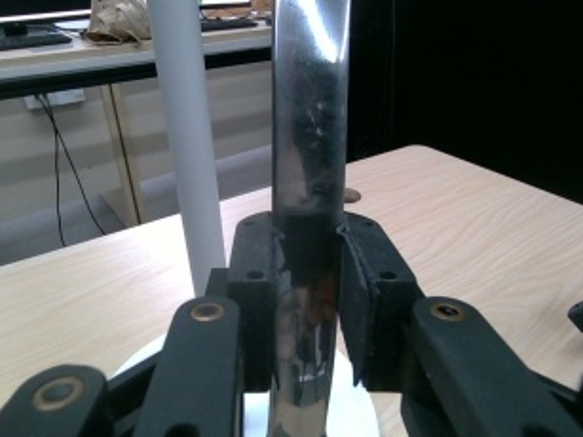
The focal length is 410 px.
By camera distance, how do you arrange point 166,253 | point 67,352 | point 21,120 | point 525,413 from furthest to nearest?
point 21,120 → point 166,253 → point 67,352 → point 525,413

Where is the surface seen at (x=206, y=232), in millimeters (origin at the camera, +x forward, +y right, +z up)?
(197, -41, -7)

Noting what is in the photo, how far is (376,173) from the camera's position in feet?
2.172

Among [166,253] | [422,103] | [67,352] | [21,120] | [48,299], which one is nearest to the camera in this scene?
[67,352]

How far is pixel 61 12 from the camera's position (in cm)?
154.0

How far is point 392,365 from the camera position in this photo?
7.8cm

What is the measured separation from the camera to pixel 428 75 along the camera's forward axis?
1.411 m

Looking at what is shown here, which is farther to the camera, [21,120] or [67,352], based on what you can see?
[21,120]

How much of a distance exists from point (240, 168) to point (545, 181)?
138.5 centimetres

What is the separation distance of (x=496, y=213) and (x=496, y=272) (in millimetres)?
133

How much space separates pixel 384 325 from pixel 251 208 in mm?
502

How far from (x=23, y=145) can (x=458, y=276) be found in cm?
136.1

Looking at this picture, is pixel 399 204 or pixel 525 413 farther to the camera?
pixel 399 204

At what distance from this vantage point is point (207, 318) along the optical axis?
0.222ft

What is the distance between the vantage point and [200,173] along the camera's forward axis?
0.590 feet

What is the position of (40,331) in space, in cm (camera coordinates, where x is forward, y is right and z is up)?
(37.3, -23.7, -10.7)

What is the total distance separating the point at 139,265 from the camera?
460mm

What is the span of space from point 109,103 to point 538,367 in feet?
4.565

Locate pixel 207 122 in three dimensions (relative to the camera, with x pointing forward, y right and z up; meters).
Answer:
(0.173, -0.035, 0.041)

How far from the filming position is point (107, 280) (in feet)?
1.433

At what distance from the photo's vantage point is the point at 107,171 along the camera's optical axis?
1.471 meters

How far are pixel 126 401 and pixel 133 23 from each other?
5.207 ft

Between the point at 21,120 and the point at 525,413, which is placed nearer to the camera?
the point at 525,413
